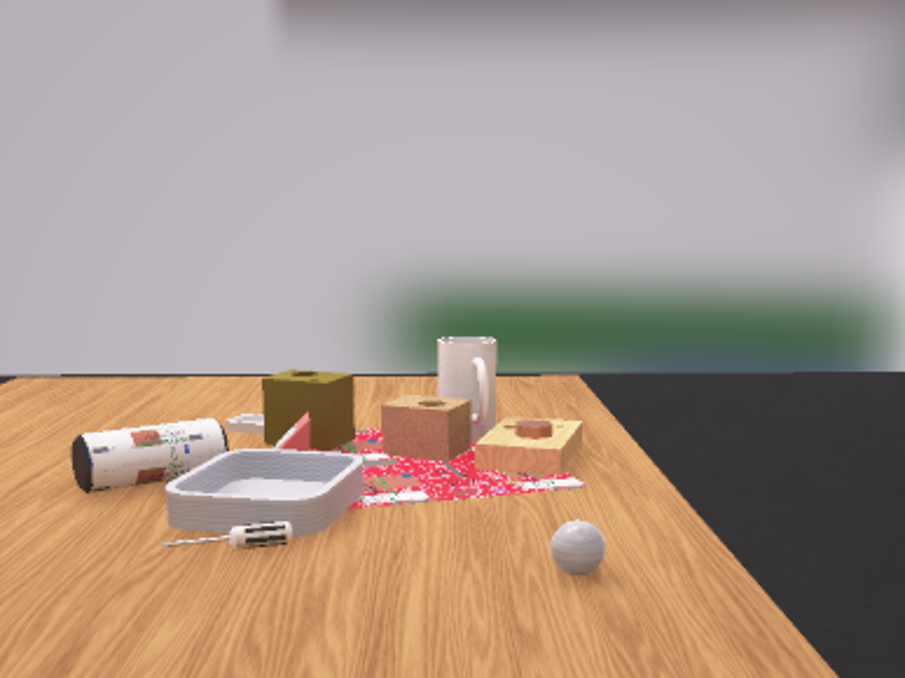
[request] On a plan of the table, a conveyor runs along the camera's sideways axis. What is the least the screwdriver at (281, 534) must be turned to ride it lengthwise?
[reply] About 19°.
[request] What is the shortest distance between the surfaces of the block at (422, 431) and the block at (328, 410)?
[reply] About 5.9 cm.
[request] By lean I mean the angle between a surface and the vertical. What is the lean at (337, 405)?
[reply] About 0°.
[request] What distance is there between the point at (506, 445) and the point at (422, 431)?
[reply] About 9.7 cm.
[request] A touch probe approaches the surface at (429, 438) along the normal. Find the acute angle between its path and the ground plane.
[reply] About 0°.
